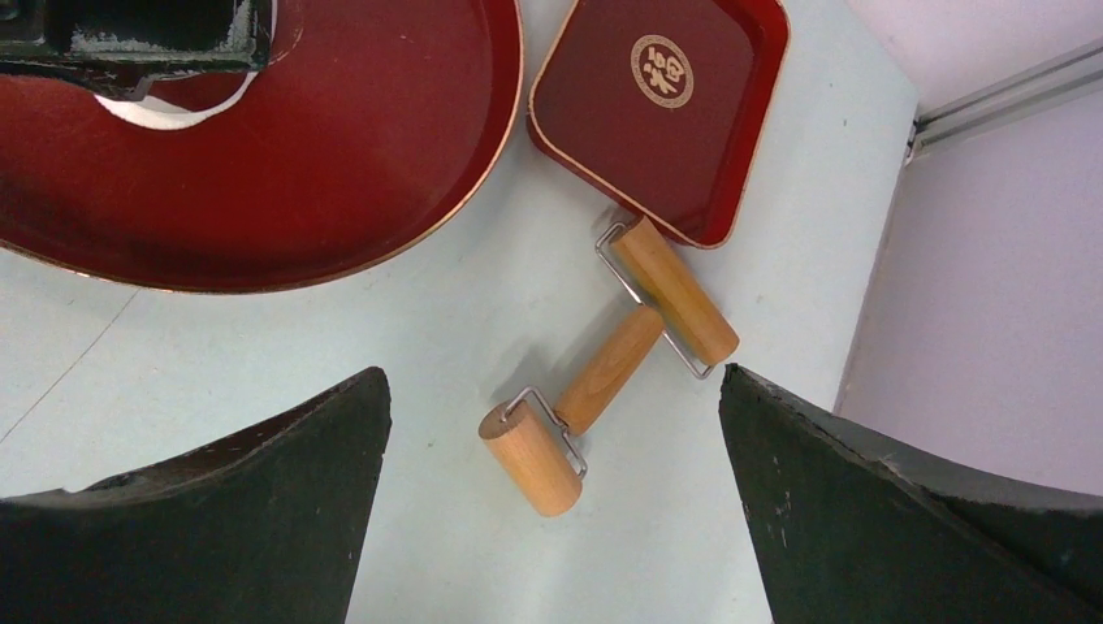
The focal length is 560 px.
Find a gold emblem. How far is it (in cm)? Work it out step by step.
Position in the image: (660, 64)
Edge pixels: (645, 37), (680, 107)
Apparent size = √((680 − 645)² + (107 − 37)²) = 78 px
Physical size ≈ 5.4 cm
Distance from the camera = focal length × physical size ÷ apparent size = 560 × 5.4 ÷ 78 = 38.8 cm
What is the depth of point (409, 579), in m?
0.278
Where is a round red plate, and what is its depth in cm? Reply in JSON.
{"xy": [273, 198], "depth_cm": 27.3}
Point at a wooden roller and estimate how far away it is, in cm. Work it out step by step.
Position in the image: (518, 441)
Edge pixels: (494, 408), (571, 507)
Apparent size = √((571 − 494)² + (507 − 408)²) = 125 px
Physical size ≈ 6.5 cm
Distance from the camera = focal length × physical size ÷ apparent size = 560 × 6.5 ÷ 125 = 29.1 cm
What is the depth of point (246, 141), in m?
0.270
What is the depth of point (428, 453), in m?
0.291
